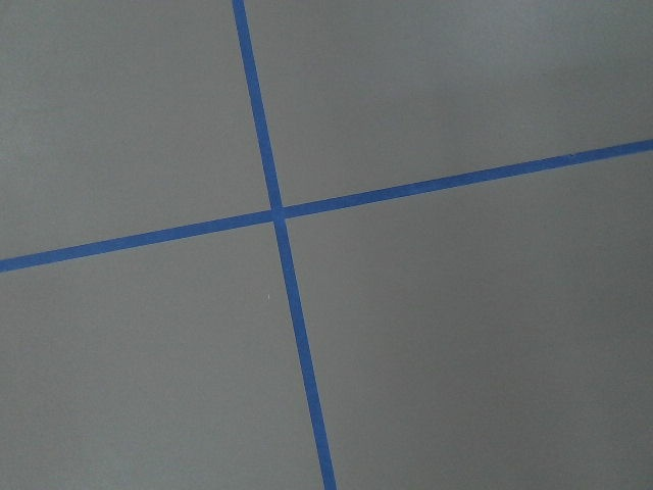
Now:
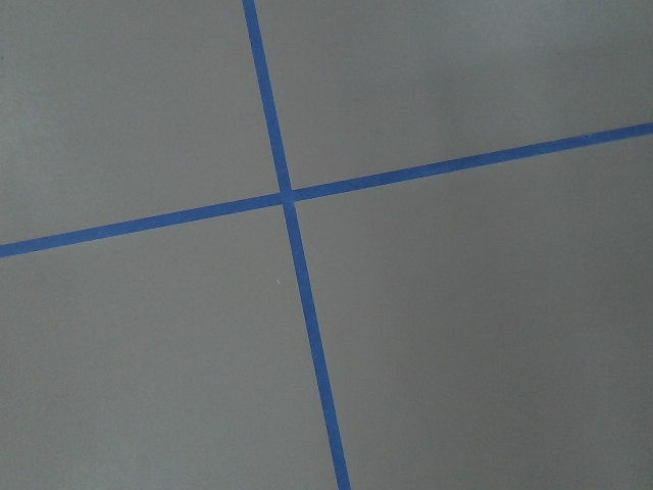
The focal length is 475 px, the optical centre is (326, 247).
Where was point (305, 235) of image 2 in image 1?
[296, 251]
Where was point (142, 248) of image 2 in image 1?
[135, 264]
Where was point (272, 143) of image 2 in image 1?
[264, 160]
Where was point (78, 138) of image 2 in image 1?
[72, 155]
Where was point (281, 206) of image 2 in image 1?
[272, 223]
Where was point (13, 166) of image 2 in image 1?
[10, 183]
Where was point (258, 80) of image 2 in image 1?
[250, 98]
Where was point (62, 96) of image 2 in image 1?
[57, 114]
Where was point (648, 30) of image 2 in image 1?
[639, 47]
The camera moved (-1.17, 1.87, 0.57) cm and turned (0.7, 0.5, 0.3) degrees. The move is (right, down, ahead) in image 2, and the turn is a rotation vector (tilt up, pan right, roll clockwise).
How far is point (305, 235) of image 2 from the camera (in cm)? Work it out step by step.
Match in image 1: (296, 251)
Lens distortion: small
Corrected for the turn = (296, 251) rotated by (-0.7, -0.5, -0.3) degrees = (292, 257)
Disparity in y = 257 − 235 = 22 px
Pixels from centre = 257 − 247 = 10 px
Depth = (focal length × move down − pixels from centre × move ahead) ÷ disparity = (475 × 1.87 − 10 × 0.57) ÷ 22 = (888.25 − 5.7) ÷ 22 = 882.55 ÷ 22 = 40.1 cm
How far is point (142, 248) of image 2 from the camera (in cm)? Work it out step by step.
Match in image 1: (135, 264)
Lens distortion: small
Corrected for the turn = (135, 264) rotated by (-0.7, -0.5, -0.3) degrees = (130, 271)
Disparity in y = 271 − 248 = 23 px
Pixels from centre = 271 − 247 = 24 px
Depth = (focal length × move down − pixels from centre × move ahead) ÷ disparity = (475 × 1.87 − 24 × 0.57) ÷ 23 = (888.25 − 13.68) ÷ 23 = 874.57 ÷ 23 = 38.0 cm
